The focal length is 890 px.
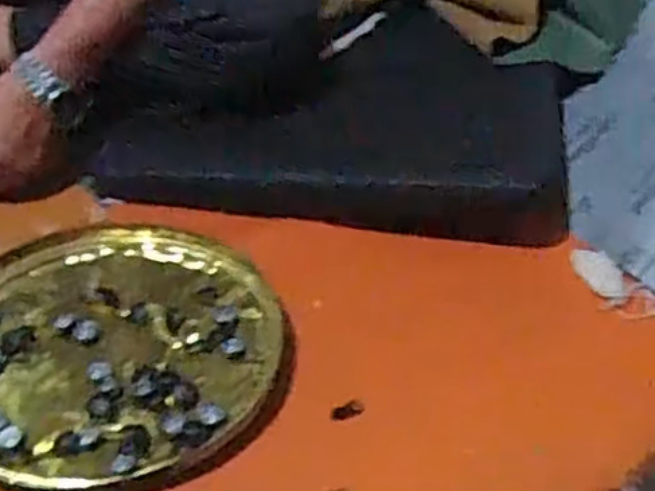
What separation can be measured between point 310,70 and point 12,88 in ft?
0.895

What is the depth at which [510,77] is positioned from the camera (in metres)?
0.878

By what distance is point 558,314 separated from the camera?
2.417 ft

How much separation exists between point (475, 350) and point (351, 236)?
0.499ft

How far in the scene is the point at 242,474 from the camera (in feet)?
1.980

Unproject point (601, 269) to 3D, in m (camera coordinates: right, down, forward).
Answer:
(0.237, 0.021, 0.758)

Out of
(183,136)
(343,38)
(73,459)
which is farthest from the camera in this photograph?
(343,38)

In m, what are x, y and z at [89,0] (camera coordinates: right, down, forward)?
(-0.206, -0.212, 0.778)

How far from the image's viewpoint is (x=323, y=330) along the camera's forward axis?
0.708m

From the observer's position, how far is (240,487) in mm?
598

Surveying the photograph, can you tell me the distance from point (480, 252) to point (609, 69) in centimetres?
24.9

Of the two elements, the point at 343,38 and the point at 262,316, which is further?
the point at 343,38

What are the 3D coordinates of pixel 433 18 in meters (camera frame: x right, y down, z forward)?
(0.111, -0.238, 0.928)

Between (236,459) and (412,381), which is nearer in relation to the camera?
(236,459)

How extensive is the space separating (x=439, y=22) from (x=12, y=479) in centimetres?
60.9

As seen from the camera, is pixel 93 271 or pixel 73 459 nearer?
pixel 73 459

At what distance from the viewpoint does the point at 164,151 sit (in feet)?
2.712

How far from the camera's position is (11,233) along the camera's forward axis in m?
0.800

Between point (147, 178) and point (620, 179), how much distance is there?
434mm

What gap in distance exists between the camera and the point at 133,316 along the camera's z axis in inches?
27.74

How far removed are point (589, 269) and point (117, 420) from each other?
41.2 cm

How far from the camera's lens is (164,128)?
822 millimetres

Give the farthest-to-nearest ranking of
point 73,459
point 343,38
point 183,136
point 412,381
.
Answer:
point 343,38 → point 183,136 → point 412,381 → point 73,459
